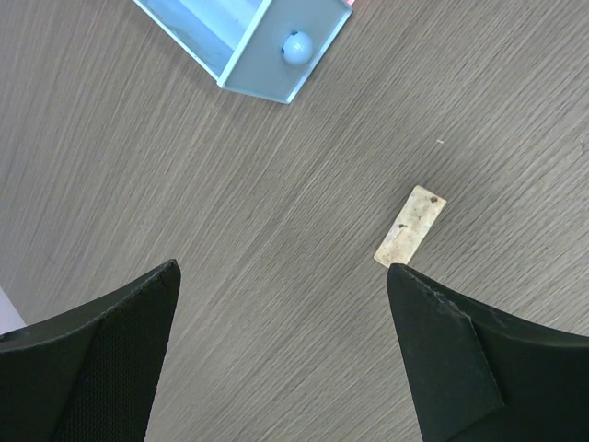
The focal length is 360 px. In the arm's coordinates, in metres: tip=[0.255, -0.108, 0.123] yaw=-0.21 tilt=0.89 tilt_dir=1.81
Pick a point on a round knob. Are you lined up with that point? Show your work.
Round knob: at (297, 50)
Spot straight below the gripper: (363, 235)
Offset right in the picture ≈ -0.028 m
Offset up in the picture ≈ 0.112 m
Picture right, in the arm's axes = (cos(yaw), sin(yaw)) = (cos(-0.21), sin(-0.21)) = (0.978, -0.208)
Picture up, in the arm's axes = (-sin(yaw), cos(yaw)) = (0.208, 0.978)
Move = offset right · picture right + offset up · picture up = -0.028 · (0.978, -0.208) + 0.112 · (0.208, 0.978) = (-0.004, 0.115) m
New position = tip + move = (0.255, -0.108) + (-0.004, 0.115) = (0.251, 0.007) m
Distance to move = √((-0.004)² + 0.115²) = 0.115 m
Lined up (within 0.02 m)? 0.115 ≥ 0.02, so no
